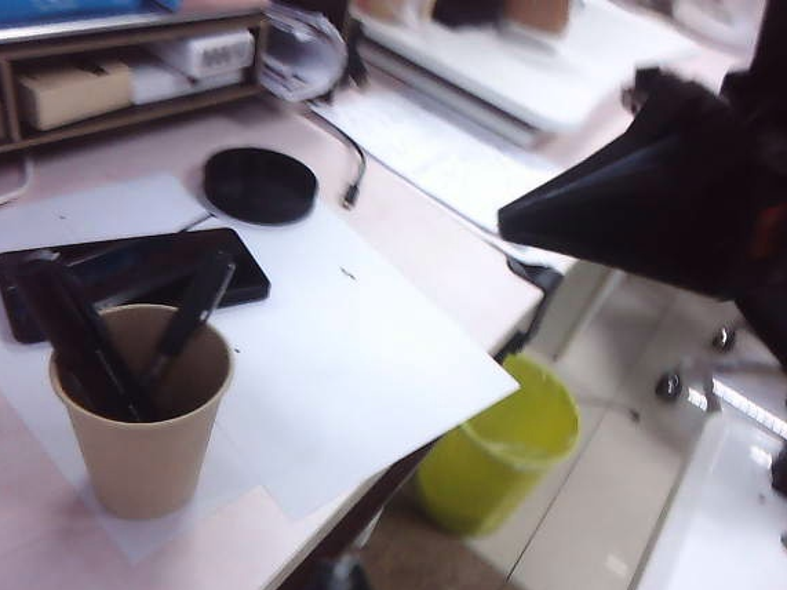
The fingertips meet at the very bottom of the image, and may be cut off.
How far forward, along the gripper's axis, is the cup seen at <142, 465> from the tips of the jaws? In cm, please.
~15.7 cm
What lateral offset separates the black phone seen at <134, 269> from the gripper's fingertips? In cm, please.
18.4 cm left
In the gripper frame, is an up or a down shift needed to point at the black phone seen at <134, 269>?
down
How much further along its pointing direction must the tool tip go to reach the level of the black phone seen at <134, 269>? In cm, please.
~34.1 cm
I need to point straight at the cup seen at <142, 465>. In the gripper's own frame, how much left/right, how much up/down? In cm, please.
11.2 cm left / 11.3 cm down
